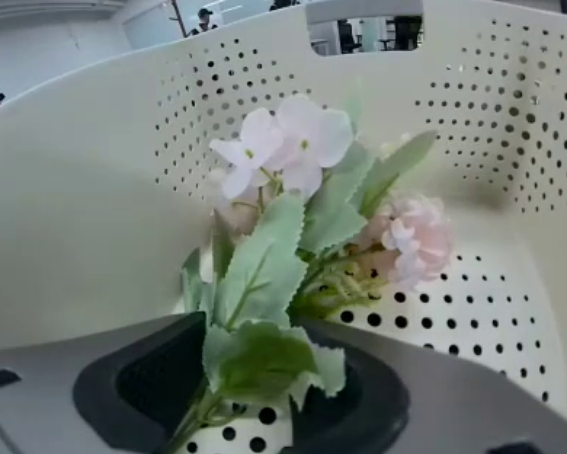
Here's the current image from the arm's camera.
checking depth order, the surface at 159,408 or the surface at 333,48 nearer the camera?
I'd say the surface at 159,408.
Give the depth of the surface at 186,345 relative to the camera. In cm, please.
I'd say 7.5 centimetres.
Could you estimate how far the surface at 404,252 is from the camera? In cm, please.
The surface at 404,252 sits about 11.1 centimetres away.
